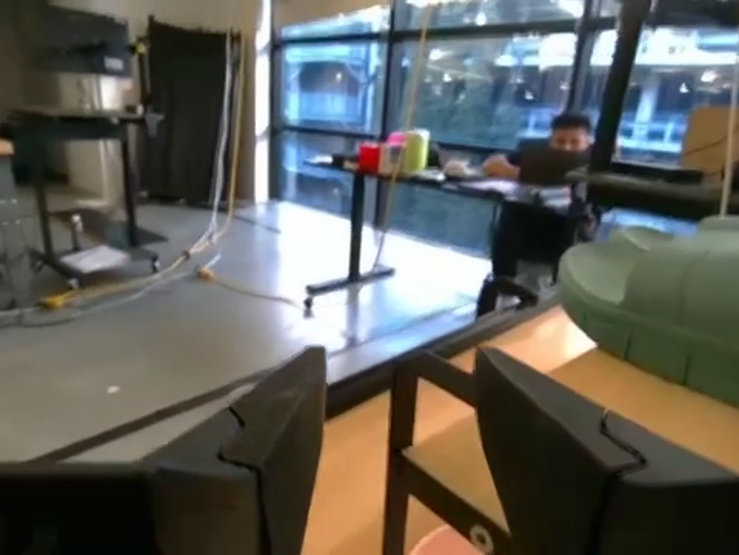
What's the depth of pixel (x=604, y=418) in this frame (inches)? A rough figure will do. It's roughly 3 inches from the lens.
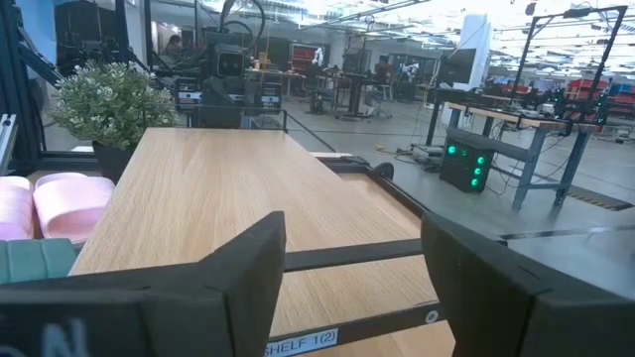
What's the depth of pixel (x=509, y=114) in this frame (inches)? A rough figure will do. It's roughly 113 inches from the lens.
